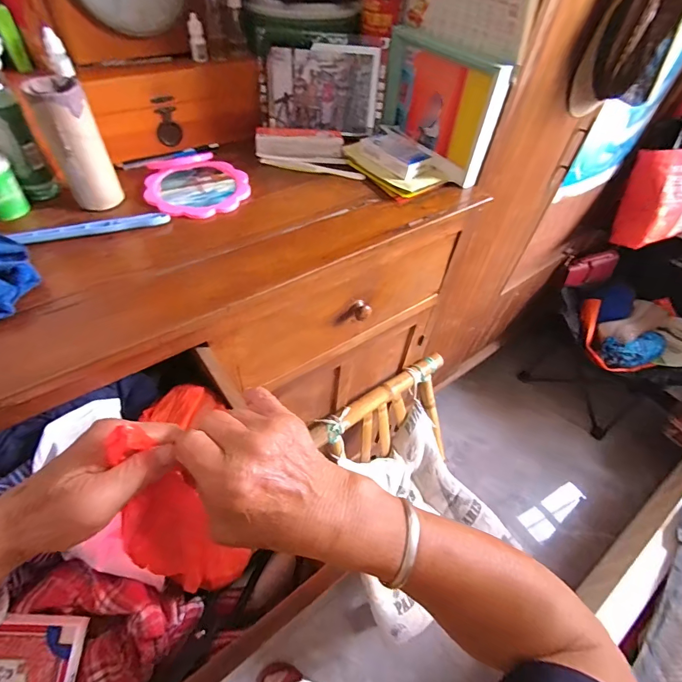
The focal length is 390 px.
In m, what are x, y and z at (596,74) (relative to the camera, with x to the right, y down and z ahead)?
(0.418, -0.436, 0.634)

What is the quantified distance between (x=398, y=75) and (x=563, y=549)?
1.55 meters

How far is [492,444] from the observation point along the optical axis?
5.049 feet

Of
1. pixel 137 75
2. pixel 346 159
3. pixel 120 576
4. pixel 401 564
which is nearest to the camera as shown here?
pixel 401 564

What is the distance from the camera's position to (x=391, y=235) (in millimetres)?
556

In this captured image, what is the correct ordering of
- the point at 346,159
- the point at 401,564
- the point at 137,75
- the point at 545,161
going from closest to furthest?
the point at 401,564 → the point at 137,75 → the point at 346,159 → the point at 545,161

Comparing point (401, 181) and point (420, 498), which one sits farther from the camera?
point (420, 498)

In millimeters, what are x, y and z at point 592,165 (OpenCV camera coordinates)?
(602, -419, 925)

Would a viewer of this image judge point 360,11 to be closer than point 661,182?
Yes

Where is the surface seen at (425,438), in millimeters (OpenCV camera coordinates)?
(225, 261, 1036)

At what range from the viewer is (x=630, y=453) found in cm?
149.8

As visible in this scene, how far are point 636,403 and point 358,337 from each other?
1.31 meters

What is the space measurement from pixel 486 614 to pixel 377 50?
2.459 ft

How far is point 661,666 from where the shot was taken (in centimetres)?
69.2

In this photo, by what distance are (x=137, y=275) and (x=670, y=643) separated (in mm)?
1095

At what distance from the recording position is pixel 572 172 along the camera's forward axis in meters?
0.89

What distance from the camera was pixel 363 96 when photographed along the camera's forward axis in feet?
2.18

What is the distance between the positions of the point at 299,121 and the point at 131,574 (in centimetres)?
69.6

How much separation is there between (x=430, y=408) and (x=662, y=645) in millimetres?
608

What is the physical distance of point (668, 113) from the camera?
975mm

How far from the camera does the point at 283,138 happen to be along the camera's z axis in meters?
0.66

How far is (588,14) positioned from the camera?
0.53 m
